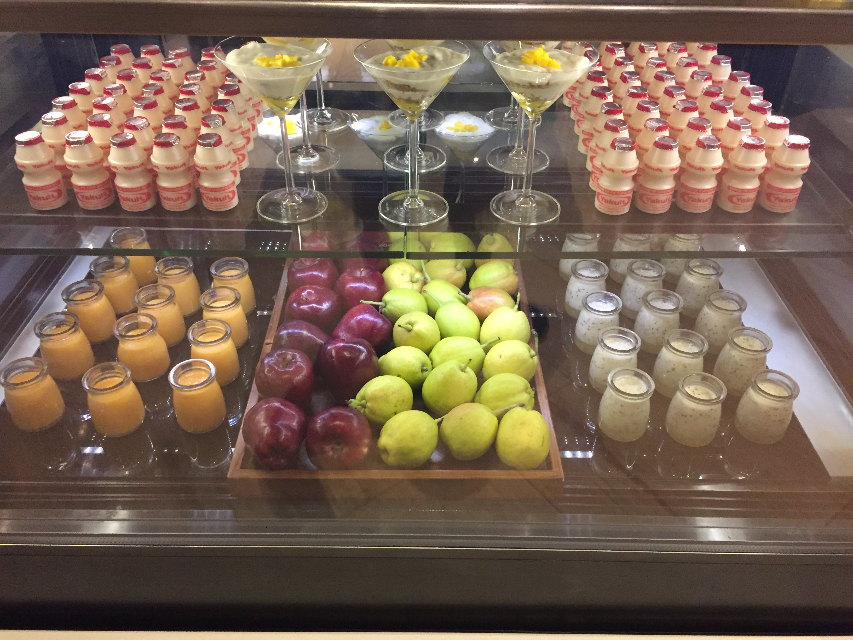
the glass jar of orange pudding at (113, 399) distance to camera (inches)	37
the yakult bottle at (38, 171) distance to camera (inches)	33
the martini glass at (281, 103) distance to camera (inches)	32
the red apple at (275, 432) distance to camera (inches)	36
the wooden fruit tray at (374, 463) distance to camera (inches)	36
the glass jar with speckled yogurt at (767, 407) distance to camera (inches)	37
